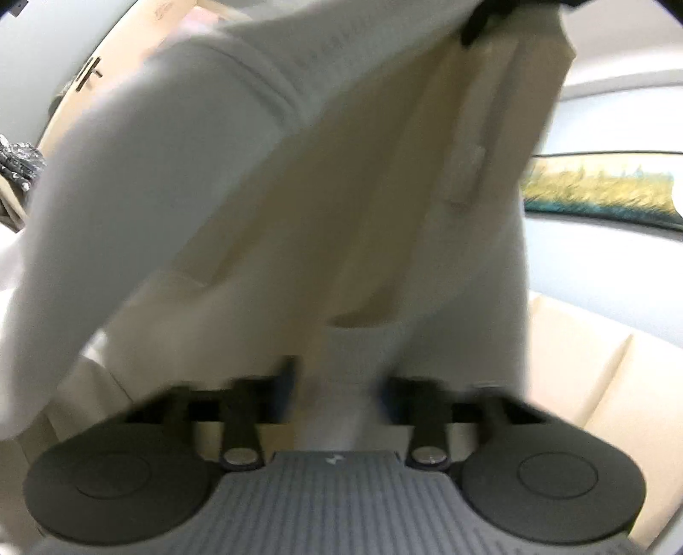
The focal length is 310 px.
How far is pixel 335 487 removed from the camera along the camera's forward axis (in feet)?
0.16

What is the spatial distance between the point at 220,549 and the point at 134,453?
30 mm

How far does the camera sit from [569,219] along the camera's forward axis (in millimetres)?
1199

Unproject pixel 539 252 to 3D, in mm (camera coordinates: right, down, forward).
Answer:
(985, -160, 1301)

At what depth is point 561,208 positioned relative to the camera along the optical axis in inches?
49.25

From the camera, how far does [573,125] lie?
4.403ft

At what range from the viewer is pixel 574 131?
4.326 ft

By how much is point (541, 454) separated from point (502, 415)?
21 millimetres

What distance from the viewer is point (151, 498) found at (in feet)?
0.13

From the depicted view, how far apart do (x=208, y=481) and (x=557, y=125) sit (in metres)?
2.29

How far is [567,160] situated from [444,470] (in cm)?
190.9

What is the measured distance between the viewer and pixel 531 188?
1.49 m

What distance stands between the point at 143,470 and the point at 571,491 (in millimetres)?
79

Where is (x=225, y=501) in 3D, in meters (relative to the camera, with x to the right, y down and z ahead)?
(-0.018, 0.036, 0.042)

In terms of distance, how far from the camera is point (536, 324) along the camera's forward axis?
104.6cm

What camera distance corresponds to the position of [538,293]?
1.21 metres

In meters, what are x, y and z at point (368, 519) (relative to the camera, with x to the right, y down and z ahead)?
(0.005, 0.036, 0.040)

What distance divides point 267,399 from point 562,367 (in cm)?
112.7
